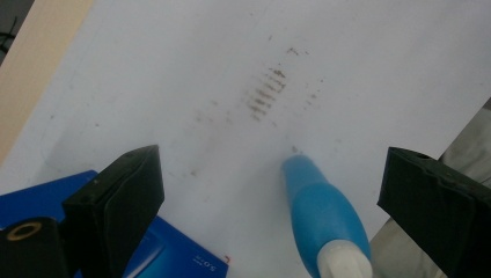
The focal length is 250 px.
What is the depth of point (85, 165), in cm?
36.8
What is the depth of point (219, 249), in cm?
36.5
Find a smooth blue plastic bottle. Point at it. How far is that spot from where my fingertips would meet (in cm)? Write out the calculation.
Where the fingertips would meet: at (267, 155), depth: about 11.4 cm
Smooth blue plastic bottle: at (325, 222), depth: about 18.4 cm
Forward = object depth - fingertip depth = 18.4 - 11.4 = 7.0 cm
Right of the fingertips: about 4.9 cm
Down from the fingertips: about 5.4 cm
Total distance = sqrt(forward^2 + right^2 + down^2) = sqrt(7.0^2 + 4.9^2 + 5.4^2) = 10.1 cm
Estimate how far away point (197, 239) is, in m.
0.366
